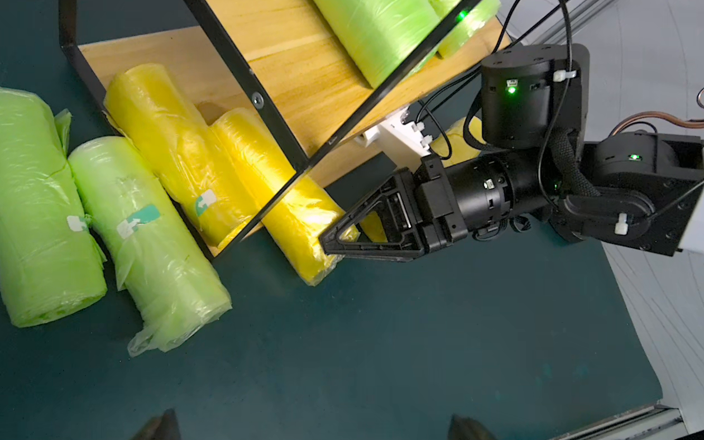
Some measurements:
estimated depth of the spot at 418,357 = 394 millimetres
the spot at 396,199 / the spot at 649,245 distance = 167 millimetres
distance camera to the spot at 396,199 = 287 millimetres
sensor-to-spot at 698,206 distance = 256 millimetres
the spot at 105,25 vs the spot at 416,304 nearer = the spot at 105,25
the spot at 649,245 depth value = 271 millimetres
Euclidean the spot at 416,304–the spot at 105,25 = 395 millimetres
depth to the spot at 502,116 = 275 millimetres
